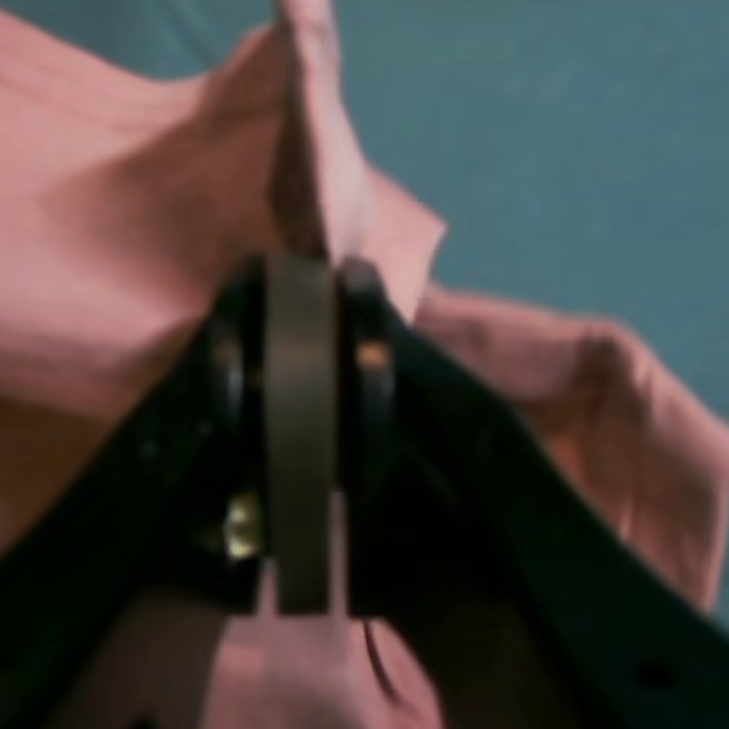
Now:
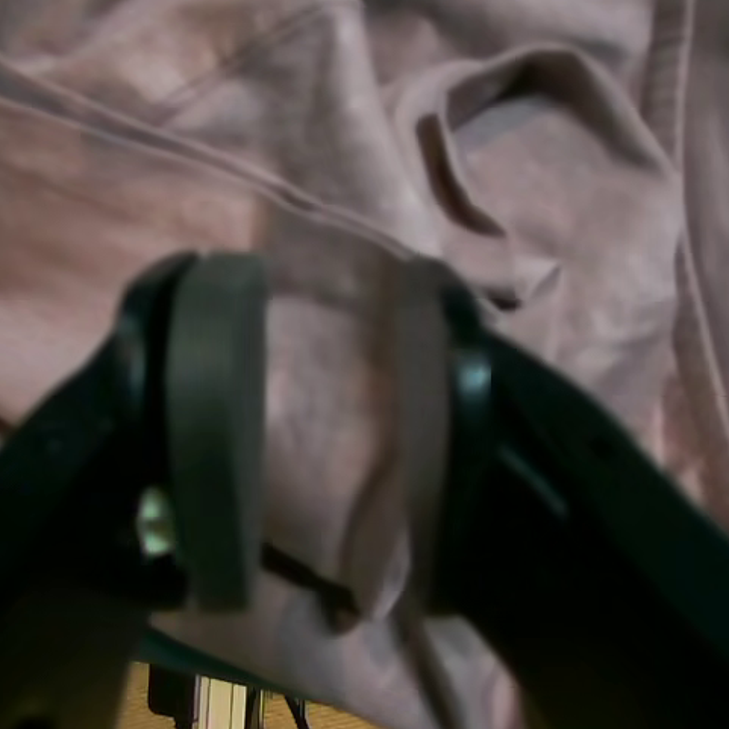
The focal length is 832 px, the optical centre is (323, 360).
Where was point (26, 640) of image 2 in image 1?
on the gripper
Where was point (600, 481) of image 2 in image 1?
on the gripper
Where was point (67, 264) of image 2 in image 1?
out of view
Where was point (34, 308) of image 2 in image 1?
out of view
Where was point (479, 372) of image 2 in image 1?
on the gripper
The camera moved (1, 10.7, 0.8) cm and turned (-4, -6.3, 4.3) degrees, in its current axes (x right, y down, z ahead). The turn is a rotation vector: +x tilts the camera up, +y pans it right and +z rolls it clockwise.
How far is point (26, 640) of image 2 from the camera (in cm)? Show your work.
Match in image 1: it moves with the camera, so can't triangulate
Estimated depth: about 6.7 cm
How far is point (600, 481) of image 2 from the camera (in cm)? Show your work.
Match in image 1: it moves with the camera, so can't triangulate
Estimated depth: about 7.5 cm
